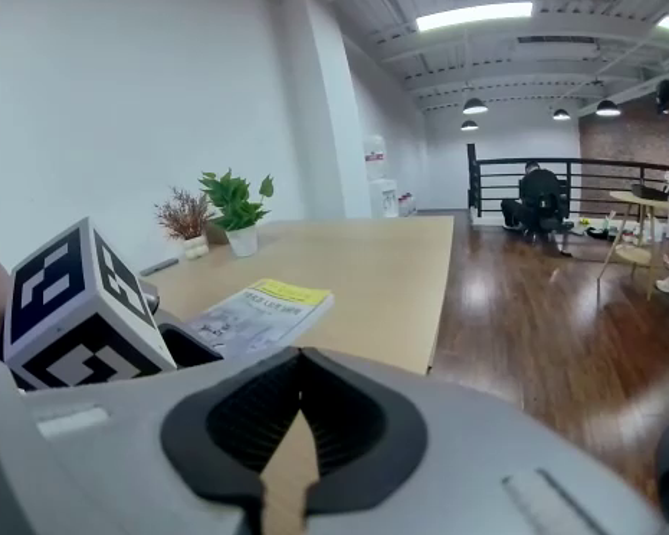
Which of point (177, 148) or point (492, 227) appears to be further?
point (492, 227)

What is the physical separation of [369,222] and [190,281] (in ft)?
2.28

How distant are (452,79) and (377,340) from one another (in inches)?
219.35

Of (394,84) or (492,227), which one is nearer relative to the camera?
(492,227)

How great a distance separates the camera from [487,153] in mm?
4496

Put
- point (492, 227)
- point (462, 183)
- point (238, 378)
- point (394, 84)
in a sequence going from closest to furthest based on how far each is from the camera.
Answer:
1. point (238, 378)
2. point (492, 227)
3. point (394, 84)
4. point (462, 183)

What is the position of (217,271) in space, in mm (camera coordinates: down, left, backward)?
(17, 341, -584)

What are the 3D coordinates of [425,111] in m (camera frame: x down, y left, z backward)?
(-3.915, -2.471, -4.645)

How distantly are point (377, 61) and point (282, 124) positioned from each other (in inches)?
107.28

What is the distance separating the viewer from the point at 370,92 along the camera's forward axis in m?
2.56

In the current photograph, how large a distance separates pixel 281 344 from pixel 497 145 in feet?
21.39

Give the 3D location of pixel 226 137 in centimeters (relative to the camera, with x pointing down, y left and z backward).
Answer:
(-70.1, 57.2, -95.2)

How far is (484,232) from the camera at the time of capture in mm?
2877

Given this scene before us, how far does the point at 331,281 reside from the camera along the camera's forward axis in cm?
44.6

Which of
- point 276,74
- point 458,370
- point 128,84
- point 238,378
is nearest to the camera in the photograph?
point 238,378

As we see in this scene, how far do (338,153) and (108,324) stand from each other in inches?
65.03

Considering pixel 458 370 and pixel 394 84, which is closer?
pixel 458 370

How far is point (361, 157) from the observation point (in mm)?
1768

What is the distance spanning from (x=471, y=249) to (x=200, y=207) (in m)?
2.73

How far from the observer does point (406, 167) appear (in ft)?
13.03

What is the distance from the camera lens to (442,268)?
1.435ft

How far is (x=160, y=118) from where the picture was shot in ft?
2.10

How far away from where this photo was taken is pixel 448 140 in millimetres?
4717
